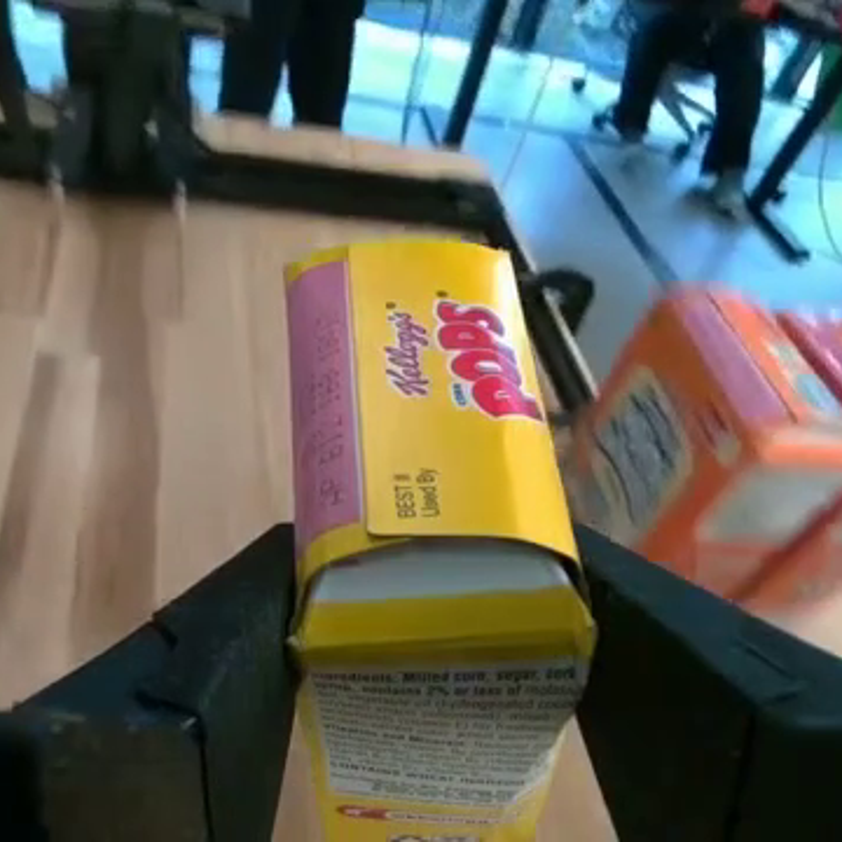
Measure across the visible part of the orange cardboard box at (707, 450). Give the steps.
True span: about 8.2 cm
Edges: (619, 359), (794, 541)
Span in pixels = sqrt((794 - 619)^2 + (541 - 359)^2) = 252 px
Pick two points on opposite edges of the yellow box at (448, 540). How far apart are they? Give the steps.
True span: about 3.2 cm
Edges: (299, 543), (572, 539)
Span in pixels = sqrt((572 - 299)^2 + (543 - 539)^2) = 273 px
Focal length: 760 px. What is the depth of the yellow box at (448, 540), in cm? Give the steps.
Depth = focal length * true span / span in pixels = 760 * 3.2 / 273 = 8.9 cm
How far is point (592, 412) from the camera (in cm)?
28.7
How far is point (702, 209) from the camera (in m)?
3.078
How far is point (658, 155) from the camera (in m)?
3.362
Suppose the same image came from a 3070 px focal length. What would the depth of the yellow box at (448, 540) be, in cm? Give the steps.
Depth = focal length * true span / span in pixels = 3070 * 3.2 / 273 = 36.0 cm
